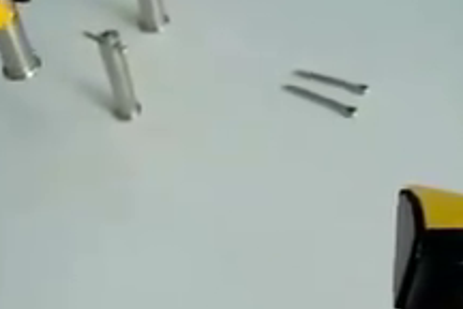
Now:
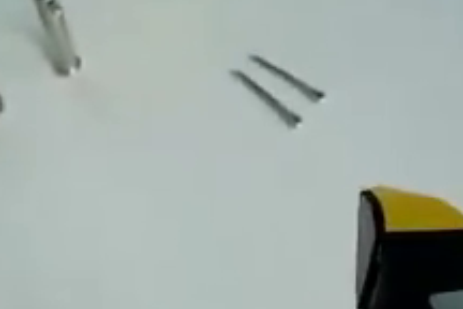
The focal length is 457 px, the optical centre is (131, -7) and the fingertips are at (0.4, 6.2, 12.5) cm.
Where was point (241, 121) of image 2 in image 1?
[302, 123]
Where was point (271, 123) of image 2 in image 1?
[328, 118]
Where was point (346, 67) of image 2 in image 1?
[376, 64]
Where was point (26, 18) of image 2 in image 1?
[79, 70]
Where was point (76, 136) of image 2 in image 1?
[159, 163]
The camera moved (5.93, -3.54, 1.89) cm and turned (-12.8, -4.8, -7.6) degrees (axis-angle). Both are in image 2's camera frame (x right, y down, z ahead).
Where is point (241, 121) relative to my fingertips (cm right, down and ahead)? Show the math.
Same point in image 1: (302, 123)
Lens distortion: too large to triangulate
Estimated depth ≈ 24.1 cm
Right of the camera ≈ 6.1 cm
Down from the camera ≈ 7.0 cm
From the fingertips = (right, down, depth) - fingertips = (6.1, 7.0, 24.1) - (0.4, 6.2, 12.5) = (5.7, 0.8, 11.6) cm
Between the fingers? no
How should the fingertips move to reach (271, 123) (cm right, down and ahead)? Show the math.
Same point in image 1: (328, 118)
Lens distortion: too large to triangulate
Estimated depth ≈ 23.7 cm
Right of the camera ≈ 7.7 cm
Down from the camera ≈ 7.1 cm
From the fingertips = (right, down, depth) - fingertips = (7.7, 7.1, 23.7) - (0.4, 6.2, 12.5) = (7.3, 0.9, 11.2) cm
Between the fingers? no
